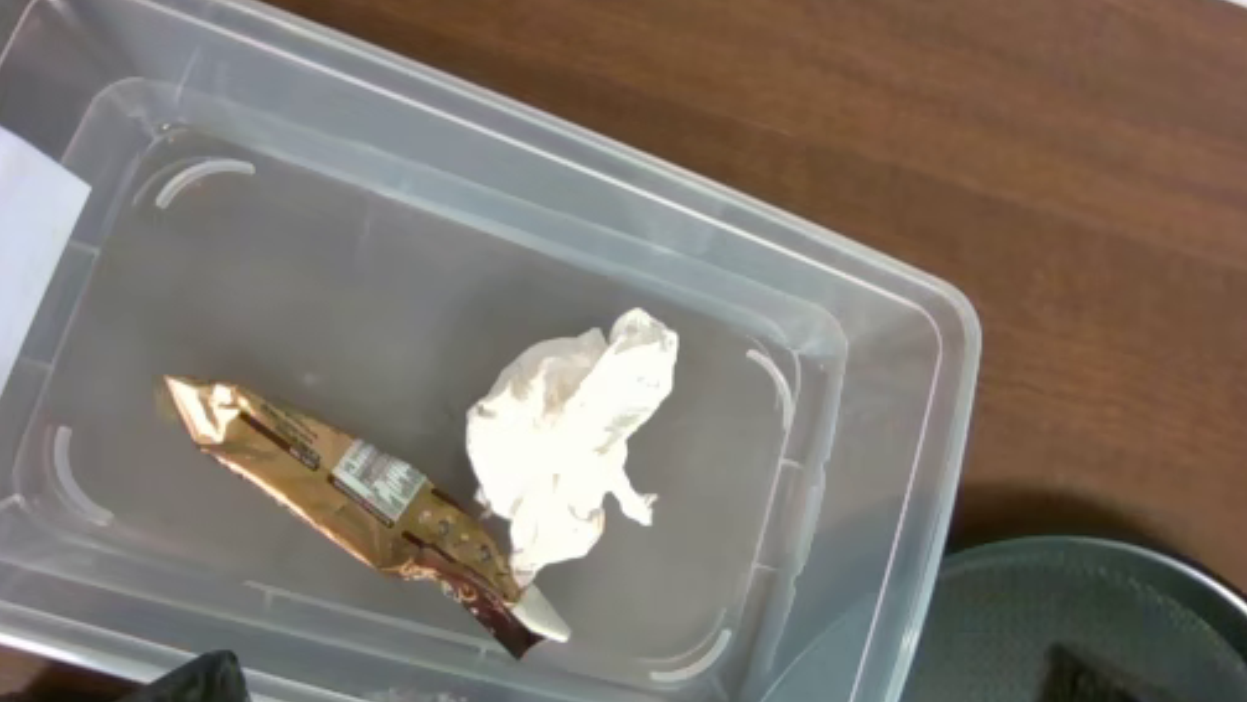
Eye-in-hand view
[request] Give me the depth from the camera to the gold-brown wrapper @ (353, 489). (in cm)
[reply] Somewhere near 30 centimetres.
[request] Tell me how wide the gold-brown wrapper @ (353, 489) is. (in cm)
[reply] roughly 4 centimetres
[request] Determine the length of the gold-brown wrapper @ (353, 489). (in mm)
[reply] Roughly 142 millimetres at its longest.
